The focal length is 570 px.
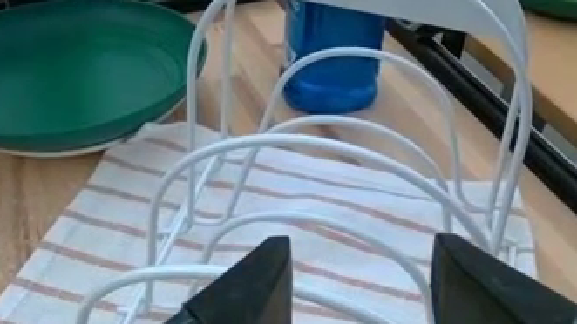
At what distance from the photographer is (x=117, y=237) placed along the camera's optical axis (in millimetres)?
423

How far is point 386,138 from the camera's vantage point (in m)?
0.515

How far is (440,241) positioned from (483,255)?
1.0 centimetres

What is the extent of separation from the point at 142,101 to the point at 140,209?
11.7 cm

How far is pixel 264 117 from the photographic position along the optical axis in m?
0.523

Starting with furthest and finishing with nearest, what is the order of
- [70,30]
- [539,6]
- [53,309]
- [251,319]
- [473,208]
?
[539,6], [70,30], [473,208], [53,309], [251,319]

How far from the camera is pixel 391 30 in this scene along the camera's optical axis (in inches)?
25.71

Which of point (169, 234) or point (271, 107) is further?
point (271, 107)

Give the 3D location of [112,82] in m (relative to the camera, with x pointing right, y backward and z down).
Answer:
(-0.166, -0.543, -0.075)

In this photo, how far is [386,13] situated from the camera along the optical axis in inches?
12.99

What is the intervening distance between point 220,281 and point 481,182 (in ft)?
1.405

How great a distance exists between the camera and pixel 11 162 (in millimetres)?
486

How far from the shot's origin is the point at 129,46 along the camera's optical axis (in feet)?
1.878

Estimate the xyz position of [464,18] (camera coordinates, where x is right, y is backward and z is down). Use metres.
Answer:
(0.098, -0.309, -0.080)

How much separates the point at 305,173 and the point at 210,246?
0.113 metres

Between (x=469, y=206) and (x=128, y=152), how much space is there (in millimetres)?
293

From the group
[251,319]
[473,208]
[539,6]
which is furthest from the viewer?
[539,6]

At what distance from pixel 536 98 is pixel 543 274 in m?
0.246

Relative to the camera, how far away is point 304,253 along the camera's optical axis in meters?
0.419

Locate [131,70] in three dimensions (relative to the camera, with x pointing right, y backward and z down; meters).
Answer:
(-0.150, -0.551, -0.088)

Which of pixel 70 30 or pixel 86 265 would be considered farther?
pixel 70 30

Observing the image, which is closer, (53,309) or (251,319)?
(251,319)

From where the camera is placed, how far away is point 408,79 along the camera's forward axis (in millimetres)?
591
